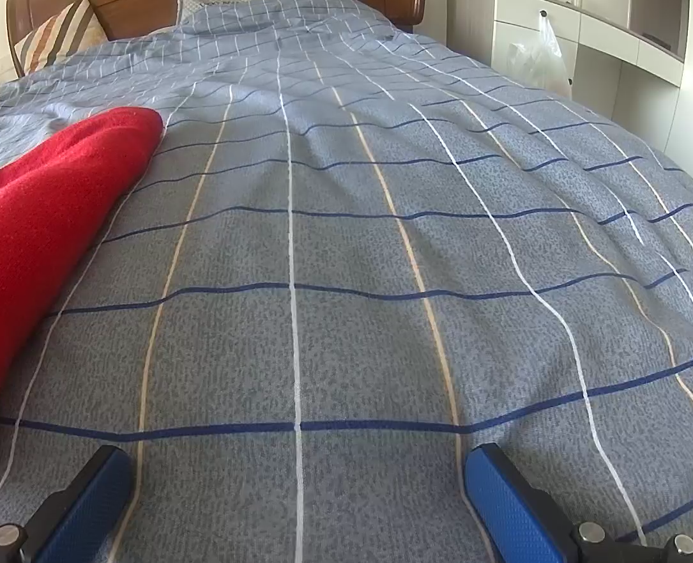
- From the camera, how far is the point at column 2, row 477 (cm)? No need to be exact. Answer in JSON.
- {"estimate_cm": 7}
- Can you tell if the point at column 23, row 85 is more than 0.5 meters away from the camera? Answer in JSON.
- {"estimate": true}
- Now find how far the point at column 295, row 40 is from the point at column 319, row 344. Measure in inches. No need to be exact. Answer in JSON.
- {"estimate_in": 34}
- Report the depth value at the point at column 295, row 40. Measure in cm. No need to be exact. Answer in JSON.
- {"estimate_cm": 76}
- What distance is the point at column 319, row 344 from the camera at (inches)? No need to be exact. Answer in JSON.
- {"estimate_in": 5}
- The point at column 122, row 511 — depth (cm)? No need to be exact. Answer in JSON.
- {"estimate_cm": 7}
